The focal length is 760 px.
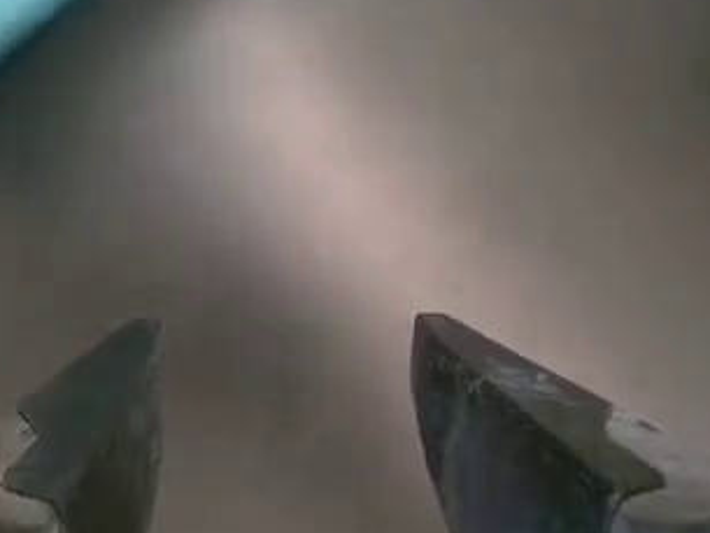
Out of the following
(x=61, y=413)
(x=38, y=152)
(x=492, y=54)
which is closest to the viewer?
(x=61, y=413)

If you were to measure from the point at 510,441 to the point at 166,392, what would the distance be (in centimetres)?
13.6

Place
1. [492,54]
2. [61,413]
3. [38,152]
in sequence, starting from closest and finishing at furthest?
[61,413] → [38,152] → [492,54]

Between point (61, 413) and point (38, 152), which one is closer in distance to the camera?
point (61, 413)

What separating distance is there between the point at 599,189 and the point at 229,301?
4.17 inches

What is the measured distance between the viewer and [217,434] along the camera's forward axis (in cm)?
20.2

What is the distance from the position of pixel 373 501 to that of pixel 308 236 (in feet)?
0.239

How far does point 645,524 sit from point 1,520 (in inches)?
1.84

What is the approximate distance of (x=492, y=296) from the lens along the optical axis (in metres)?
0.217

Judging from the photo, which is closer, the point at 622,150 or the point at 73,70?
the point at 73,70

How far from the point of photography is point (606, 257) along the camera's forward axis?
223 mm

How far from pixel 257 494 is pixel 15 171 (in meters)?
0.108

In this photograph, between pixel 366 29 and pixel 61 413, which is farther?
pixel 366 29

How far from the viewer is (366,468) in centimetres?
21.0

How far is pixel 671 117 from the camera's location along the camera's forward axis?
0.227 m

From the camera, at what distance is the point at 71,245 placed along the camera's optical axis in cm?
19.4

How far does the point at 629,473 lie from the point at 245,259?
0.146 m

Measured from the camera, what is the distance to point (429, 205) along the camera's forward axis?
0.700 ft

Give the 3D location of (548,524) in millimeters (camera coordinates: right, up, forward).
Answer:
(17, -24, 75)

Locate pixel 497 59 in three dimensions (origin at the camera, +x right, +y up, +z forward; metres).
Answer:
(0.038, 0.057, 0.217)

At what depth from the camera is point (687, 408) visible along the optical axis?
0.745 ft

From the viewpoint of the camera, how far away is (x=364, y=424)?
0.210 m

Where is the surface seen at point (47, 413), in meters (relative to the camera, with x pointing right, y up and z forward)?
(-0.030, -0.015, 0.071)
